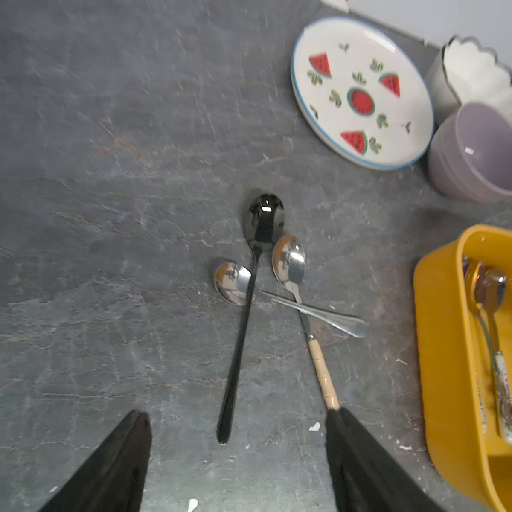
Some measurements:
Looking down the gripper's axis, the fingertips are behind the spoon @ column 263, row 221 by 7.7 inches.
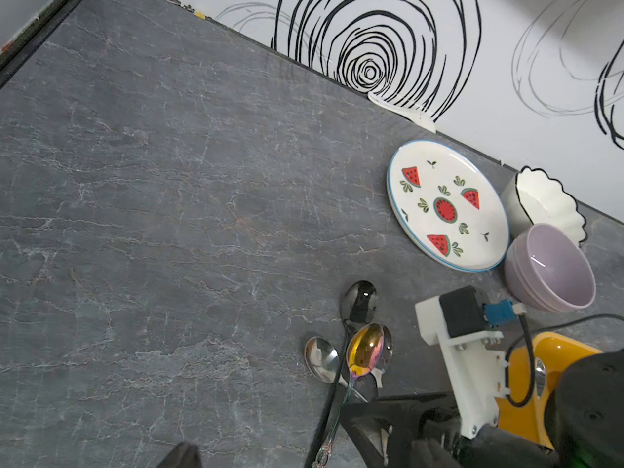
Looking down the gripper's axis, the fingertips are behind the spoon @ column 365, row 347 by 8.0 inches.
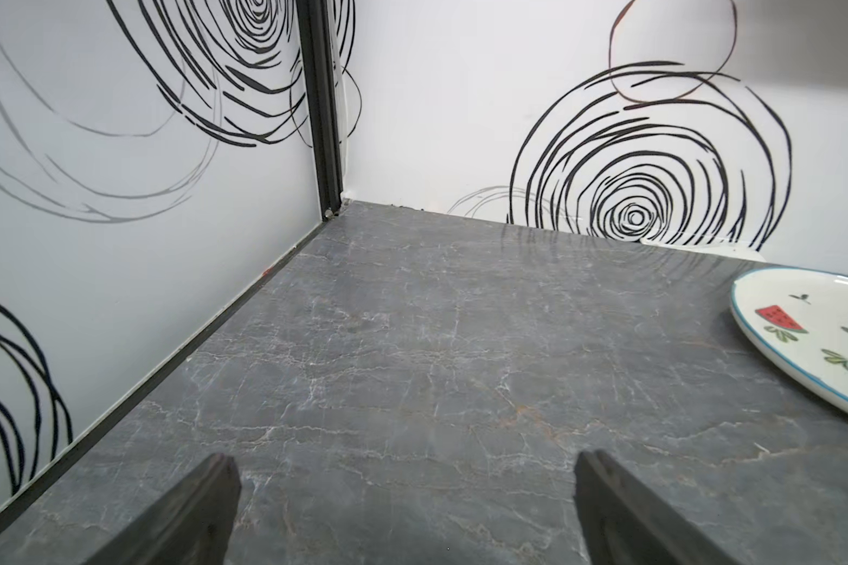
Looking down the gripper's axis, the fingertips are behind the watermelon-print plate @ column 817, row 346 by 6.8 inches.
